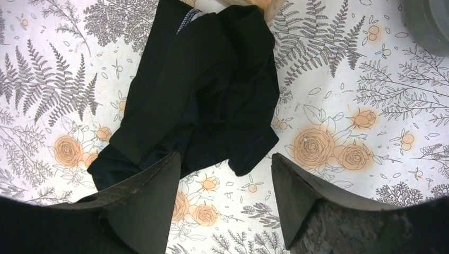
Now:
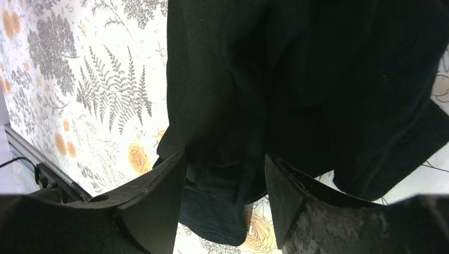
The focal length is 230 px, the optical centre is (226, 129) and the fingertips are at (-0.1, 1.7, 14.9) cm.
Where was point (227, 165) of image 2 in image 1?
[168, 153]
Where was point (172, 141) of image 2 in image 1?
[124, 136]
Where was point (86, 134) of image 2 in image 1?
out of view
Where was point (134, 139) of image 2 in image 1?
[67, 132]
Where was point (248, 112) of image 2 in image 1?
[186, 122]
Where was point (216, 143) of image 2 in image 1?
[162, 139]
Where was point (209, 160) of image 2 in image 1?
[154, 149]
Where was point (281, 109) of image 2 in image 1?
[205, 123]
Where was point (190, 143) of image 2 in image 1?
[141, 137]
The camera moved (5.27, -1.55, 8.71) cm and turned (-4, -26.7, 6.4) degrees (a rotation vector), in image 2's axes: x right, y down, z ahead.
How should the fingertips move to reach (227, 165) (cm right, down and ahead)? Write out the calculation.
Match in image 1: (168, 153)
Lens distortion: small
Corrected for the turn = (168, 153) rotated by (4, 26.7, -6.4) degrees = (279, 137)
Parallax in x = 279 - 227 = 52 px
Pixels from centre = 279 - 226 = 53 px
Depth = (focal length * move right - pixels from centre * move ahead) / parallax = (230 * 5.27 - 53 * 8.71) / 52 = (1212.1 - 461.63) / 52 = 750.47 / 52 = 14.4 cm
Right of the camera = (x - centre x) * depth / focal length = (227 - 226) * 14.4 / 230 = 0.1 cm
Down from the camera = (y - centre y) * depth / focal length = (165 - 129) * 14.4 / 230 = 2.3 cm
From the fingertips = (right, down, depth) - fingertips = (0.1, 2.3, 14.4) - (-0.1, 1.7, 14.9) = (0.2, 0.6, -0.5) cm
Would the fingertips close on that exact spot? yes
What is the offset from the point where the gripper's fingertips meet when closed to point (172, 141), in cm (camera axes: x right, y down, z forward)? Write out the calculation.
Match in image 1: (124, 136)
Lens distortion: small
Corrected for the turn = (124, 136) rotated by (4, 26.7, -6.4) degrees = (237, 124)
Parallax in x = 237 - 172 = 65 px
Pixels from centre = 237 - 226 = 11 px
Depth = (focal length * move right - pixels from centre * move ahead) / parallax = (230 * 5.27 - 11 * 8.71) / 65 = (1212.1 - 95.81) / 65 = 1116.29 / 65 = 17.2 cm
Right of the camera = (x - centre x) * depth / focal length = (172 - 226) * 17.2 / 230 = -4.0 cm
Down from the camera = (y - centre y) * depth / focal length = (141 - 129) * 17.2 / 230 = 0.9 cm
From the fingertips = (right, down, depth) - fingertips = (-4.0, 0.9, 17.2) - (-0.1, 1.7, 14.9) = (-3.9, -0.8, 2.3) cm
Would the fingertips close on that exact spot? no
